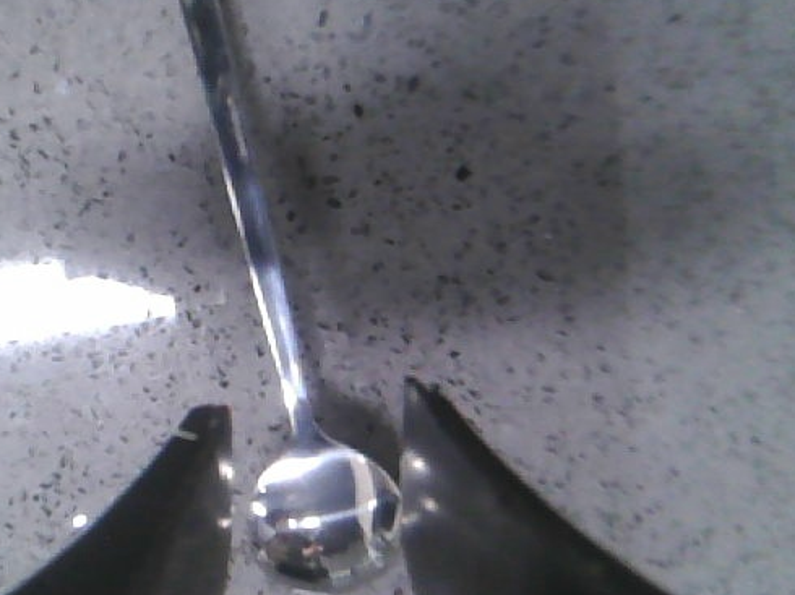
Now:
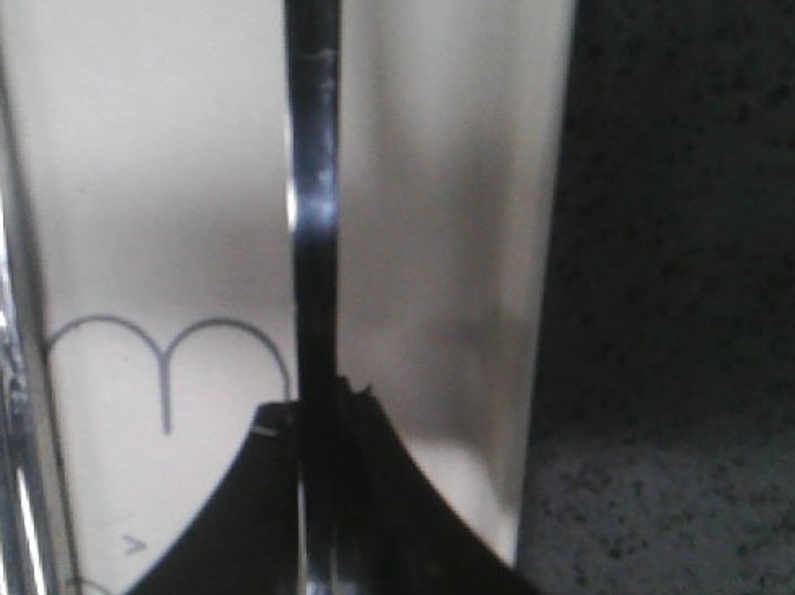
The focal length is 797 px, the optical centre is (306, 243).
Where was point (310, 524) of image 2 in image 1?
on the gripper
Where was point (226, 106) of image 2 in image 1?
out of view
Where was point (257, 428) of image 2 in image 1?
on the gripper
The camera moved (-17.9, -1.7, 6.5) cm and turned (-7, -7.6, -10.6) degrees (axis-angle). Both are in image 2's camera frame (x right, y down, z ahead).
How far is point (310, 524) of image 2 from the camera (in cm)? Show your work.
In image 1: it moves with the camera, so can't triangulate
Depth by eye ≈ 11.2 cm
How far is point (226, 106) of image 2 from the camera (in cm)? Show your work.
In image 1: out of view, so can't triangulate
Depth by eye ≈ 12.8 cm
